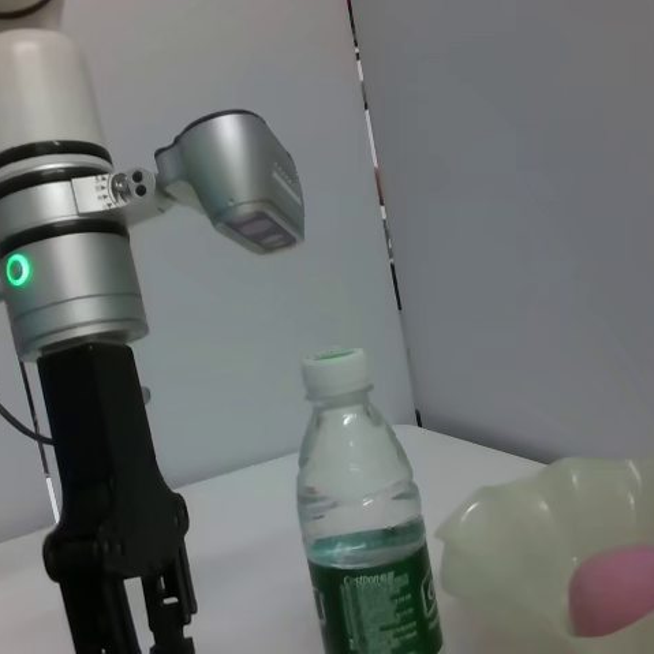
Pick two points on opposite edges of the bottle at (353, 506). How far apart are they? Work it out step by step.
True size ≈ 5.9 cm
Edges: (299, 515), (420, 495)
Apparent size = sqrt((420 - 299)^2 + (515 - 495)^2) = 123 px
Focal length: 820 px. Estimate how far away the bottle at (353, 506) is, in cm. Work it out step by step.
Distance from the camera = focal length * true size / apparent size = 820 * 5.9 / 123 = 39.3 cm
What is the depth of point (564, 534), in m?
0.51
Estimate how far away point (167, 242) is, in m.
0.82
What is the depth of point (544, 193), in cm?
65.4
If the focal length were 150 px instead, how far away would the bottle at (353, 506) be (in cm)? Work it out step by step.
Distance from the camera = focal length * true size / apparent size = 150 * 5.9 / 123 = 7.2 cm
